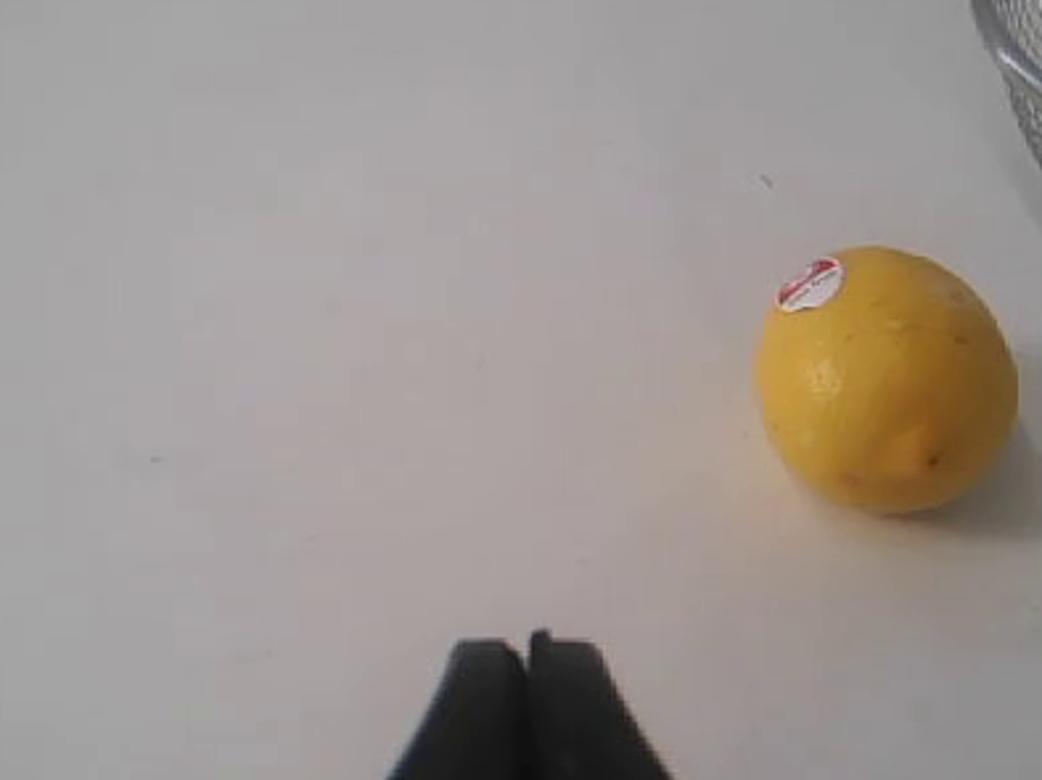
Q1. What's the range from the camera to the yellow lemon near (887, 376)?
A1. 26.6 centimeters

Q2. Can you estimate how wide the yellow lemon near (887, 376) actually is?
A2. 5.3 centimeters

